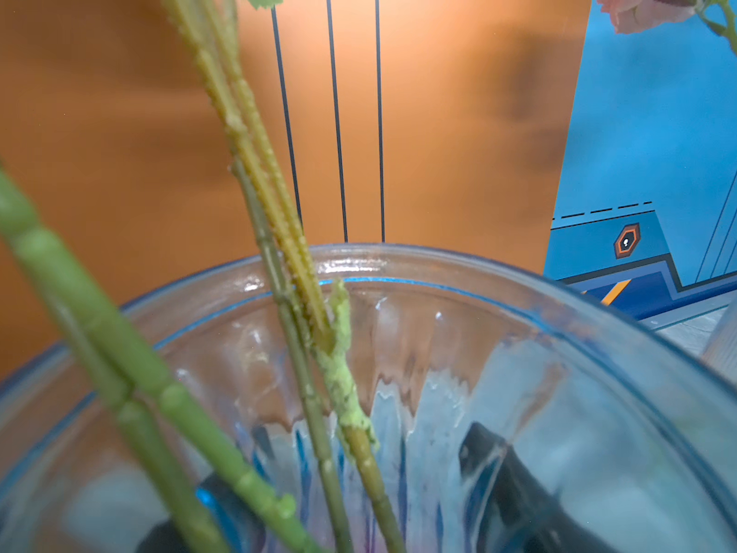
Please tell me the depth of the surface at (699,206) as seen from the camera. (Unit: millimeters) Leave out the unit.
425
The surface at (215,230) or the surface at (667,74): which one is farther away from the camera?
surface at (667,74)
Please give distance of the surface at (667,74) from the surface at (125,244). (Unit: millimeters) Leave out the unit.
536
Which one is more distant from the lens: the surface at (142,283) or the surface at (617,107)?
surface at (617,107)
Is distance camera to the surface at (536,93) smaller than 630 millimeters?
Yes.
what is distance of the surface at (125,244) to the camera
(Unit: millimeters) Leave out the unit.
221
